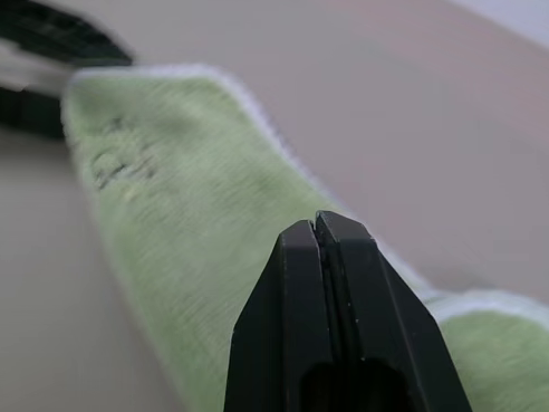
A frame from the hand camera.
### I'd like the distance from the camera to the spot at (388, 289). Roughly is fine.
Its depth is about 7 cm.

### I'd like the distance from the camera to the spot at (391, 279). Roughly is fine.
Its depth is about 7 cm.

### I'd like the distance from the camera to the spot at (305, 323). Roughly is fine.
Its depth is about 6 cm.

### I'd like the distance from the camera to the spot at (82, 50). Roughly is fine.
Its depth is about 24 cm.

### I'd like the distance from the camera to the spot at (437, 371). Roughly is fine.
Its depth is about 6 cm.

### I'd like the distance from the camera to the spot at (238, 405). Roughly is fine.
Its depth is about 6 cm.

